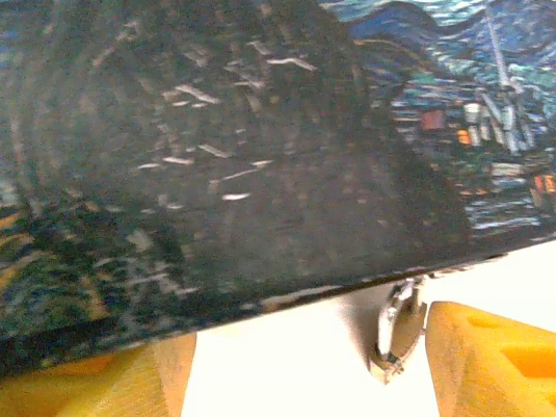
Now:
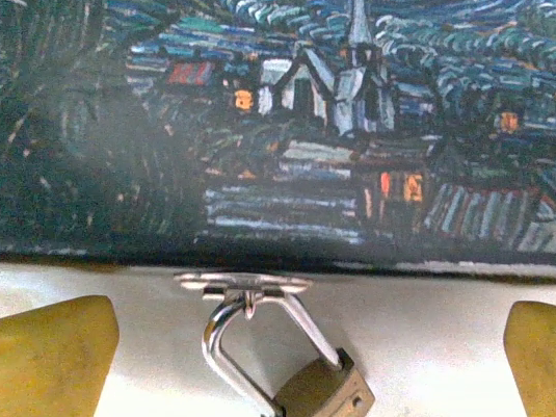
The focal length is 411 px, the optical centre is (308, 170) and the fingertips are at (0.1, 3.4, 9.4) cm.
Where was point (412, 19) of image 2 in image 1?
[523, 65]
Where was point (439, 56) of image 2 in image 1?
[540, 92]
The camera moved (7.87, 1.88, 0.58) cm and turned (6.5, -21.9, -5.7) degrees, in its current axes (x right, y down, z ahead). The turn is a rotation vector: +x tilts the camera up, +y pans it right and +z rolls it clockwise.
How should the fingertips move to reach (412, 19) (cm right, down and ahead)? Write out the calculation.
Same point in image 1: (523, 65)
Lens distortion: small
With the camera's turn undone = (523, 65) rotated by (-6.5, 21.9, 5.7) degrees = (791, 124)
Shift in x = 791 - 412 = 379 px
Pixels from centre = 791 - 308 = 483 px
Depth = (focal length * move right - pixels from centre * move ahead) / shift = (411 * 7.87 - 483 * 0.58) / 379 = (3234.57 - 280.14) / 379 = 2954.43 / 379 = 7.8 cm
Right of the camera = (x - centre x) * depth / focal length = (412 - 308) * 7.8 / 411 = 2.0 cm
Down from the camera = (y - centre y) * depth / focal length = (19 - 170) * 7.8 / 411 = -2.9 cm
From the fingertips = (right, down, depth) - fingertips = (2.0, -2.9, 7.8) - (0.1, 3.4, 9.4) = (1.9, -6.3, -1.6) cm
Would the fingertips close on that exact spot? no
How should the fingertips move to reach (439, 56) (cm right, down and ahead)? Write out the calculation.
Same point in image 1: (540, 92)
Lens distortion: small
With the camera's turn undone = (540, 92) rotated by (-6.5, 21.9, 5.7) degrees = (823, 161)
Shift in x = 823 - 439 = 384 px
Pixels from centre = 823 - 308 = 515 px
Depth = (focal length * move right - pixels from centre * move ahead) / shift = (411 * 7.87 - 515 * 0.58) / 384 = (3234.57 - 298.7) / 384 = 2935.87 / 384 = 7.6 cm
Right of the camera = (x - centre x) * depth / focal length = (439 - 308) * 7.6 / 411 = 2.4 cm
Down from the camera = (y - centre y) * depth / focal length = (56 - 170) * 7.6 / 411 = -2.1 cm
From the fingertips = (right, down, depth) - fingertips = (2.4, -2.1, 7.6) - (0.1, 3.4, 9.4) = (2.3, -5.5, -1.8) cm
Would the fingertips close on that exact spot? no
